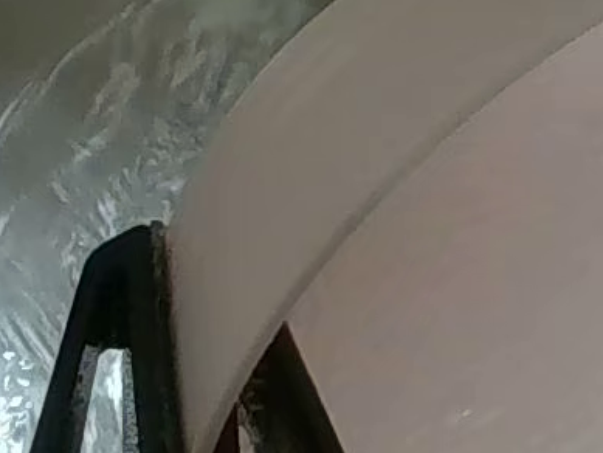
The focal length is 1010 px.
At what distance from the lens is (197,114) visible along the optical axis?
1.322ft

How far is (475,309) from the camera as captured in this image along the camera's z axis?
166mm

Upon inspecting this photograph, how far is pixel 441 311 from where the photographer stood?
0.164 metres

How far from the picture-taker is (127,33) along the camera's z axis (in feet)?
1.285

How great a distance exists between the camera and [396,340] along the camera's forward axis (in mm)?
164

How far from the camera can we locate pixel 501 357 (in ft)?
0.556

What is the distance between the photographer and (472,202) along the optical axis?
0.522 feet

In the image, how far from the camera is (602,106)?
155mm
